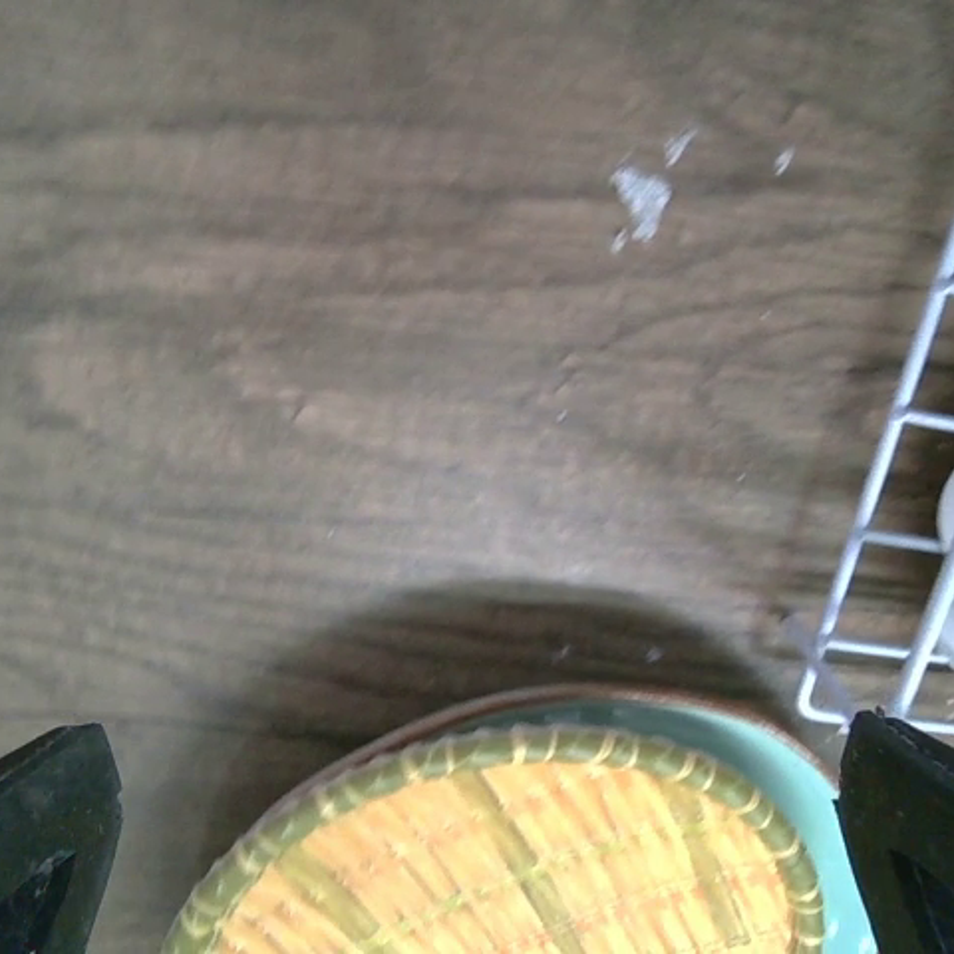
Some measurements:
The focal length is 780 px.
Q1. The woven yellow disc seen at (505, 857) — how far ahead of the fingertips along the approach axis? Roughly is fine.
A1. 0.07 m

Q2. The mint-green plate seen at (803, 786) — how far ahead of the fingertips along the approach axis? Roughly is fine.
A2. 0.08 m

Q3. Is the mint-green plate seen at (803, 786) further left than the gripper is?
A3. No

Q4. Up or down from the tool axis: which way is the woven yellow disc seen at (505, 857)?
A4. Down

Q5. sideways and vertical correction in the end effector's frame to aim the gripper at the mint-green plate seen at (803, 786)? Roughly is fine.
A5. Right by 0.09 m; down by 0.09 m

